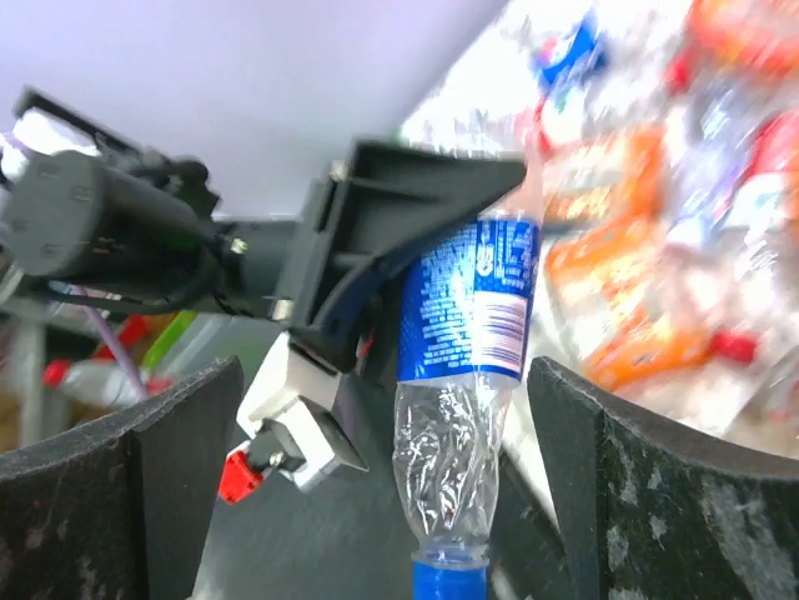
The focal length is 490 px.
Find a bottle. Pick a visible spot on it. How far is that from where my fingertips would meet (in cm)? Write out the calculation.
Where the fingertips would meet: at (384, 368), depth ≈ 14.9 cm
Bottle: at (467, 300), depth ≈ 22.4 cm
Ahead = object depth - fingertip depth = 22.4 - 14.9 = 7.5 cm
Right of the fingertips ≈ 3.5 cm
Down from the fingertips ≈ -2.1 cm
Distance = √(ahead² + right² + down²) = √(7.5² + 3.5² + (-2.1)²) = 8.5 cm
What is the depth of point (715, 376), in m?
0.409
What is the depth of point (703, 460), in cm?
6.9
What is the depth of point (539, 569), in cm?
44.5
